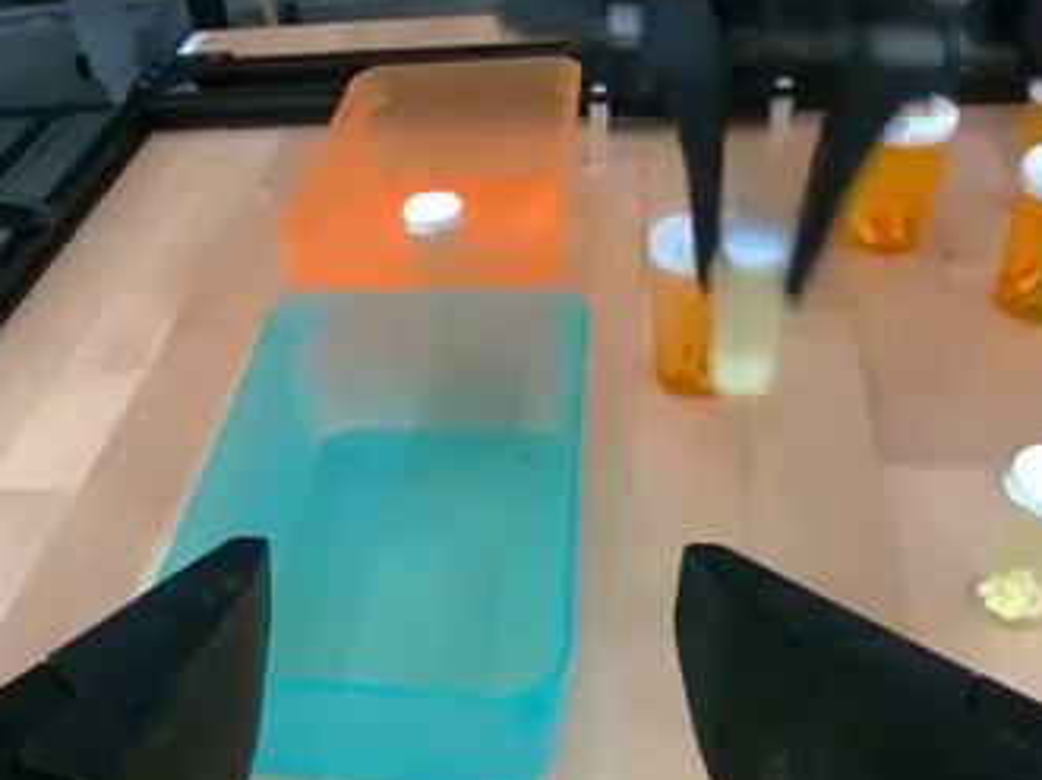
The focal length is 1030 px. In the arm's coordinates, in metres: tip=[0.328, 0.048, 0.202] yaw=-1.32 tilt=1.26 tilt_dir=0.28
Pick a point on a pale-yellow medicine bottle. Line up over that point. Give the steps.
Pale-yellow medicine bottle: at (753, 317)
Going straight down, the gripper lands: below the image
Error right in the image ≈ 0.103 m
Error up in the image ≈ 0.225 m
Image right, in the arm's axes = (cos(yaw), sin(yaw)) = (cos(-1.32), sin(-1.32)) = (0.248, -0.969)
Image up, in the arm's axes = (-sin(yaw), cos(yaw)) = (0.969, 0.248)
Move = error right × image right + error up × image up = 0.103 × (0.248, -0.969) + 0.225 × (0.969, 0.248) = (0.244, -0.044) m
Target = tip + move = (0.328, 0.048) + (0.244, -0.044) = (0.572, 0.004) m
Distance to move = √(0.244² + (-0.044)²) = 0.248 m
Already lined up (within 0.02 m)? 0.248 ≥ 0.02, so no
